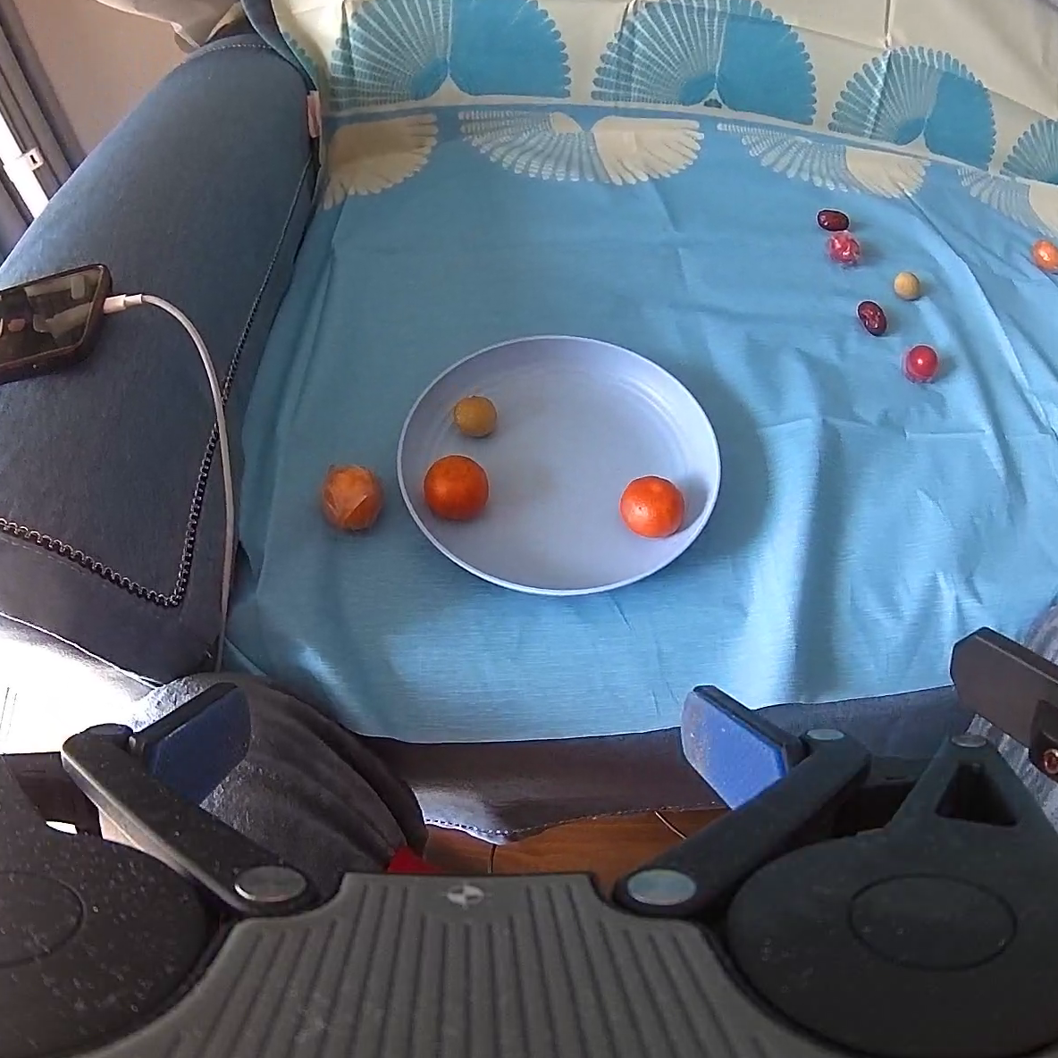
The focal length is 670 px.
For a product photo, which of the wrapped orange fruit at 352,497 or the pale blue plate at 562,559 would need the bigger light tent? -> The pale blue plate
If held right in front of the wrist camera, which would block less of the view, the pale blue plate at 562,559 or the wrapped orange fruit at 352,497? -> The wrapped orange fruit
